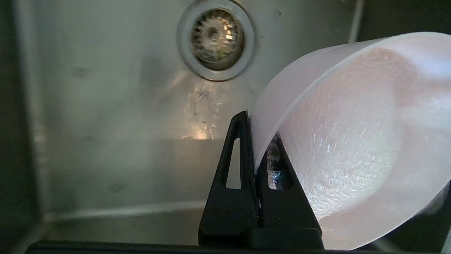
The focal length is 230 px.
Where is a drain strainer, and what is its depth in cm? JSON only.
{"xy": [215, 34], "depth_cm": 33.5}
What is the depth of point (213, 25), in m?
0.330
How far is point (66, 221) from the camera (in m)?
0.338
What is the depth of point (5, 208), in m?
0.252
